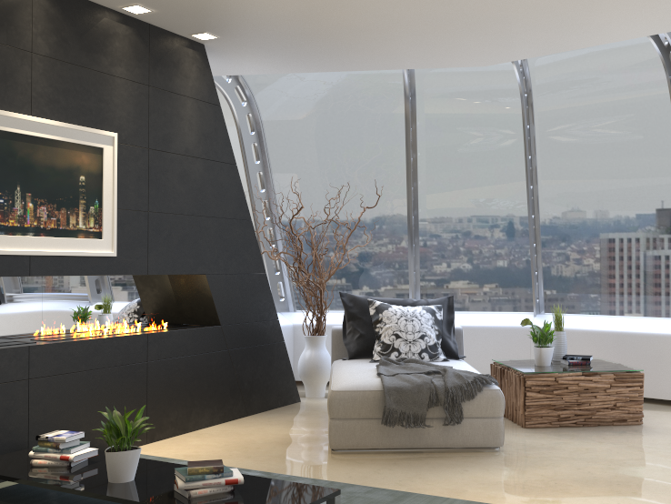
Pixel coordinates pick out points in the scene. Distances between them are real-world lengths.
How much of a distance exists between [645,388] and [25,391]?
5.07 m

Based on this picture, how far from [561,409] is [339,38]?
3.23m

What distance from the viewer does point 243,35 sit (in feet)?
19.5

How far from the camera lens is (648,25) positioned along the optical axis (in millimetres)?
5495

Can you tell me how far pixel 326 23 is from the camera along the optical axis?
5.59 m

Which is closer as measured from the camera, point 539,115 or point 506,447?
point 506,447

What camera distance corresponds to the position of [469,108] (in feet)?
25.8

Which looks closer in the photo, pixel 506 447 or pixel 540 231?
pixel 506 447

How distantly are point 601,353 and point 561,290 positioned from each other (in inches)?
37.6

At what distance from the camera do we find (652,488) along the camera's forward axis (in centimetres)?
434

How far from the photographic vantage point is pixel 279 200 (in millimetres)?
8502

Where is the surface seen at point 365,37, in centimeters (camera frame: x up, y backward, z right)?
(158, -593, 23)

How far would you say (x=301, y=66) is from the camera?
6.83 m

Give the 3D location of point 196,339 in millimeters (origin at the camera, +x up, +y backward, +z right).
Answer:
(-652, -6074, -1027)

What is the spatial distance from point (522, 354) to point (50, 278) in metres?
4.49

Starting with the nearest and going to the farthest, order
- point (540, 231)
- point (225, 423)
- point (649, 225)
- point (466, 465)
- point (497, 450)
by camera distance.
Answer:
1. point (466, 465)
2. point (497, 450)
3. point (225, 423)
4. point (649, 225)
5. point (540, 231)

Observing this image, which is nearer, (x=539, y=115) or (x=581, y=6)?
(x=581, y=6)

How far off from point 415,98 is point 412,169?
70 centimetres

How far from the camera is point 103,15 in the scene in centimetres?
530

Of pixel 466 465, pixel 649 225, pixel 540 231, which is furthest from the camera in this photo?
pixel 540 231

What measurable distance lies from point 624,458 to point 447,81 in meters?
4.08

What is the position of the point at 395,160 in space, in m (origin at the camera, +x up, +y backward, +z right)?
(0.93, -8.16, 0.62)

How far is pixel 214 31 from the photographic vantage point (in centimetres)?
584
